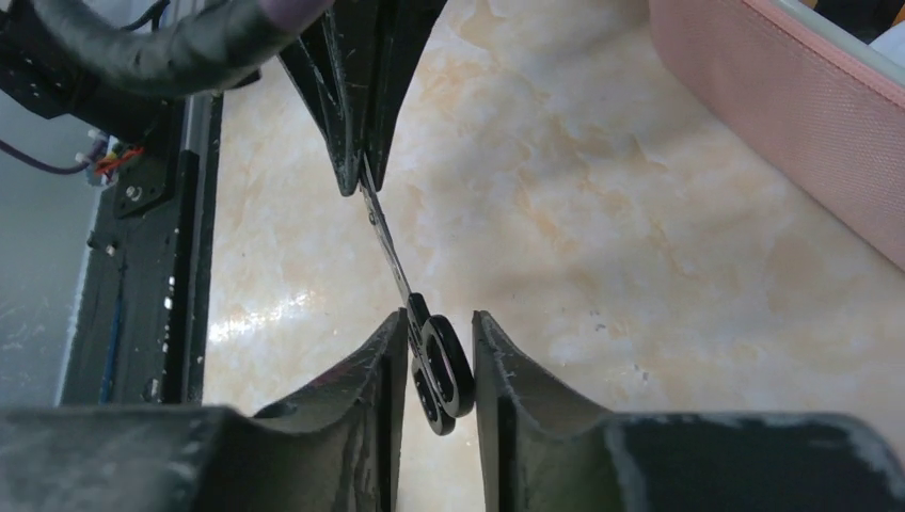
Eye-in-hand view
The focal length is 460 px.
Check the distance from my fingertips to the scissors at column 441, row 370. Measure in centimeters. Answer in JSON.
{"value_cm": 2.0}
